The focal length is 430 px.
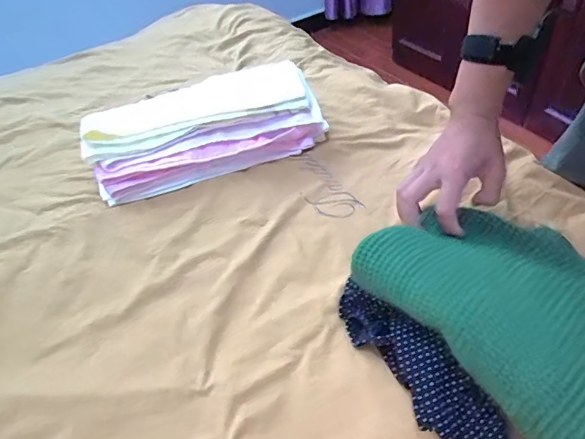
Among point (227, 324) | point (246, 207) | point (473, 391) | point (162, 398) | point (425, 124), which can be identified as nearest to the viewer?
point (473, 391)

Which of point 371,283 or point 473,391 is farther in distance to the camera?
point 371,283

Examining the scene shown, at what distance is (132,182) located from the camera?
24.98 inches

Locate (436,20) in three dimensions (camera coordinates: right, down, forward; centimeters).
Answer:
(51.8, -71.5, 155.9)

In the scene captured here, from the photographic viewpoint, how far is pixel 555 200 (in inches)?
22.29

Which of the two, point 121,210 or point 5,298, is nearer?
point 5,298

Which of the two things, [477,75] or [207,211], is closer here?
[477,75]

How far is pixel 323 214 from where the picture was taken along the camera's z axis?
1.999ft

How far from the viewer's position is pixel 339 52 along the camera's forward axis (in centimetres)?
209.6

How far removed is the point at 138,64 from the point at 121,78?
49mm

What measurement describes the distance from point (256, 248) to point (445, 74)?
1.316m

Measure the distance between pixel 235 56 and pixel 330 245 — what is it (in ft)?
1.775

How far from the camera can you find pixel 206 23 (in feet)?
3.463

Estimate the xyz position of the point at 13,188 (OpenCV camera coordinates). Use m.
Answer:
(-0.442, -0.049, 0.687)

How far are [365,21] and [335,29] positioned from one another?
0.179m

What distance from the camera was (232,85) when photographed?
72.5cm

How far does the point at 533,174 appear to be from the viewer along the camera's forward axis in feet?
1.940

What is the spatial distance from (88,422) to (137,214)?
29.3 cm

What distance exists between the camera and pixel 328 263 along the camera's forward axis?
55.1 cm

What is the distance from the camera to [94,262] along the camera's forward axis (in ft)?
1.843

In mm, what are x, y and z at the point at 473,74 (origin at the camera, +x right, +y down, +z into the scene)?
(206, -166, 496)

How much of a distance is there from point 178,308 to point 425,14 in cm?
148.3

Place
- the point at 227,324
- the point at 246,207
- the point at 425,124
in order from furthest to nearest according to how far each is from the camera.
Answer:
the point at 425,124, the point at 246,207, the point at 227,324
